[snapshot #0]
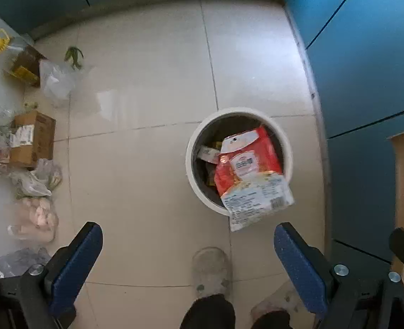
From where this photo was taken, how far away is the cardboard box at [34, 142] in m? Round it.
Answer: It's about 0.58 m away.
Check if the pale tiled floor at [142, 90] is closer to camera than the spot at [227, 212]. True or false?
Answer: False.
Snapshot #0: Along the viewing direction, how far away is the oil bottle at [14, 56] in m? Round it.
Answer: 0.50 m from the camera.
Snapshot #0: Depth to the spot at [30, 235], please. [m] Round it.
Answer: About 0.59 m.
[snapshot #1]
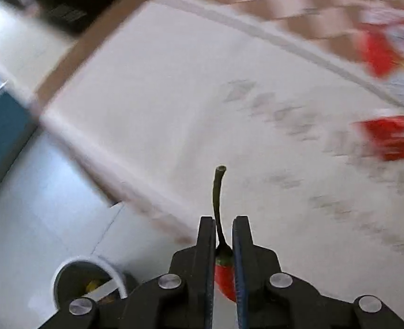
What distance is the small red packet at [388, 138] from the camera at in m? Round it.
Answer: Around 0.26 m.
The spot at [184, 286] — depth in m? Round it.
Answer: Looks like 0.08 m.
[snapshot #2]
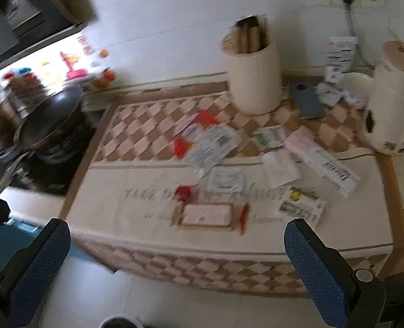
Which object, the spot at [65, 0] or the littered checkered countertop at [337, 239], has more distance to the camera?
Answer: The spot at [65, 0] is further.
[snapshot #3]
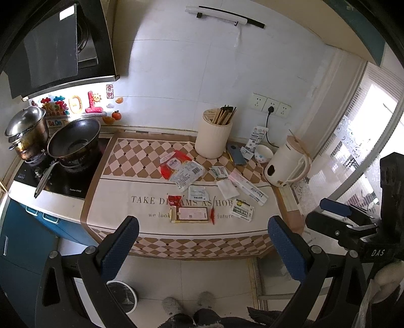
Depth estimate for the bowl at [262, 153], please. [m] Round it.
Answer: 0.83 m or so.
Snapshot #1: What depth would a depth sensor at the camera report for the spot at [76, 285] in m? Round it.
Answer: I'd say 0.80 m.
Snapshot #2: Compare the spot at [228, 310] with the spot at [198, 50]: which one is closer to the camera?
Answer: Looks like the spot at [198, 50].
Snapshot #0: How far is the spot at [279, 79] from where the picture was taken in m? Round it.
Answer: I'd say 0.73 m.
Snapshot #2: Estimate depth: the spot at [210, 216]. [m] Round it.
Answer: Somewhere near 0.56 m.
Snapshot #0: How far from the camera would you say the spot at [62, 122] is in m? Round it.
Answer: 0.70 m, roughly.
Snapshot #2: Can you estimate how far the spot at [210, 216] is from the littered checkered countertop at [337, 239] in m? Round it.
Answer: roughly 0.28 m
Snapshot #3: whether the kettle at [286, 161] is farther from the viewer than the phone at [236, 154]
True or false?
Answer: False.
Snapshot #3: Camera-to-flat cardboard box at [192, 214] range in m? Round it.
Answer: About 0.54 m.
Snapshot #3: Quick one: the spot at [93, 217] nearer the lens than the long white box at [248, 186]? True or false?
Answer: True.
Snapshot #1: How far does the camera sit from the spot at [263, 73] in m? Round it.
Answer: 0.30 m.
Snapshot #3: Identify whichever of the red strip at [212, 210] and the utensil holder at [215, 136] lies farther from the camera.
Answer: The utensil holder, by depth.
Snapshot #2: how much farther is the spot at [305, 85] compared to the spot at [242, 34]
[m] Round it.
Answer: 0.19 m, approximately.
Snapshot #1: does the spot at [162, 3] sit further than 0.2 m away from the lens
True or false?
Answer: True.
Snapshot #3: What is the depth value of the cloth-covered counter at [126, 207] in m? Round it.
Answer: Roughly 0.51 m from the viewpoint.
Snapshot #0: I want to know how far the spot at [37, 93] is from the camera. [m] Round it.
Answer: Maybe 0.71 m.
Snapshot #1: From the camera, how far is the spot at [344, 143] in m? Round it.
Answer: I'd estimate 0.26 m.
